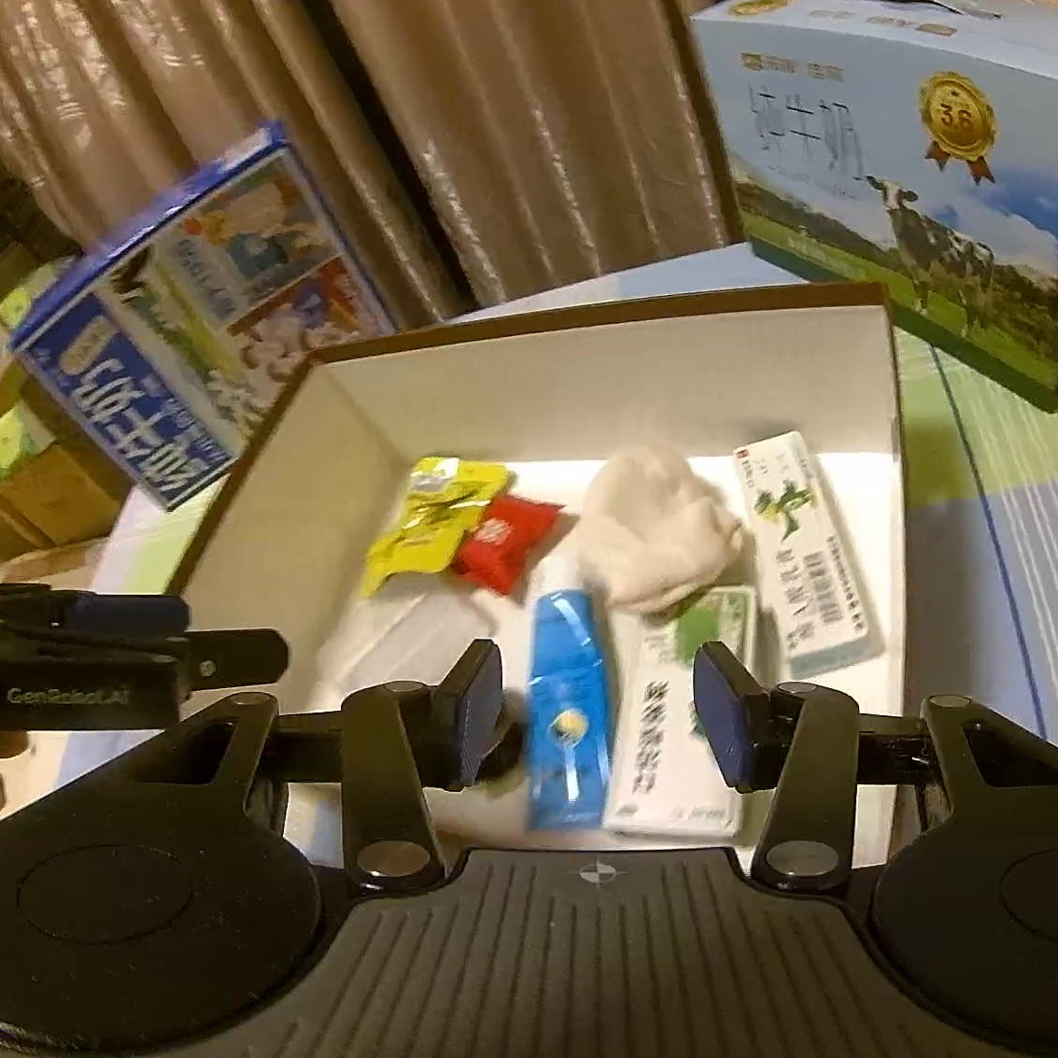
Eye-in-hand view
| the red packet @ (492, 558) measured width | 3.4 centimeters |
| real distance the yellow packet @ (450, 490) to the white cloth @ (653, 537) | 17.6 centimeters |
| max dimension of the red packet @ (492, 558) | 5.7 centimeters |
| deeper of the red packet @ (492, 558) and the white cloth @ (653, 537) | the red packet |
